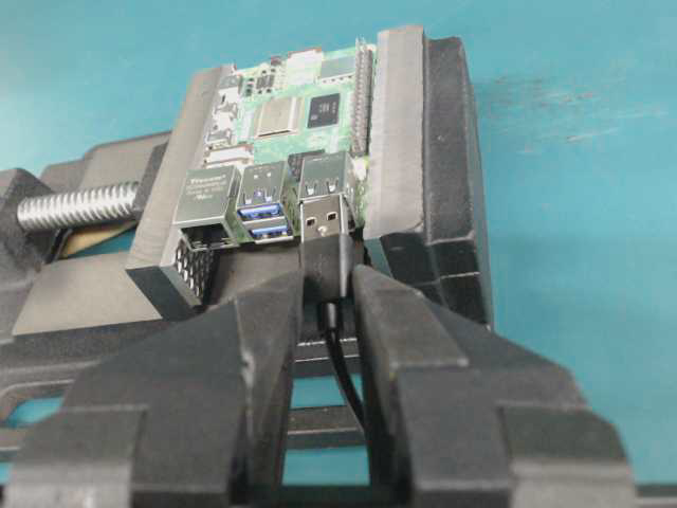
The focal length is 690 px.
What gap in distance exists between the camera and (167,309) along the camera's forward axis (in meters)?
0.217

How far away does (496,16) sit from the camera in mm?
330

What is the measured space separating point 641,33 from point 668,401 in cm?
17.5

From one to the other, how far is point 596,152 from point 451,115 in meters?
0.071

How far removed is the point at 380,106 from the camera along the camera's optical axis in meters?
0.219

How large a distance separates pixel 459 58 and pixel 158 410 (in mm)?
189

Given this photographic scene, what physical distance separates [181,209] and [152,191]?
1.27 inches

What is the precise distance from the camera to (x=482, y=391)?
84 millimetres

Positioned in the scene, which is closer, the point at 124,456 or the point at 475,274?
the point at 124,456

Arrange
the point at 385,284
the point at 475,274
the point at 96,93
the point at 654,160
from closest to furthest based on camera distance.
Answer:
the point at 385,284 → the point at 475,274 → the point at 654,160 → the point at 96,93

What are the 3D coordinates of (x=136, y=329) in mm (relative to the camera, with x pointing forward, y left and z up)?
(229, 66, -22)

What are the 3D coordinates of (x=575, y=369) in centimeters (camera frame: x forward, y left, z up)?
(20.2, -7.1, -3.1)

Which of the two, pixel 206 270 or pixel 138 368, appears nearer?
pixel 138 368

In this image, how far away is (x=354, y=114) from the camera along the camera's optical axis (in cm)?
21.5

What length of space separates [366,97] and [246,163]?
4.4 cm

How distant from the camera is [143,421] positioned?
7.7cm

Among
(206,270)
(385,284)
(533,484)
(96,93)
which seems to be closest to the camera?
(533,484)

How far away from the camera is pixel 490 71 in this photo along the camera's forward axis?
30.4 centimetres

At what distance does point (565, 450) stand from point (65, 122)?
0.377 meters

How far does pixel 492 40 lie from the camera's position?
1.045 feet

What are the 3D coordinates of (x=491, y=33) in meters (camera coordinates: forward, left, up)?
(0.323, -0.074, 0.108)

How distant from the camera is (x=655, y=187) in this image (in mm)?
236

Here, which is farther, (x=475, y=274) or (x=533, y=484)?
(x=475, y=274)
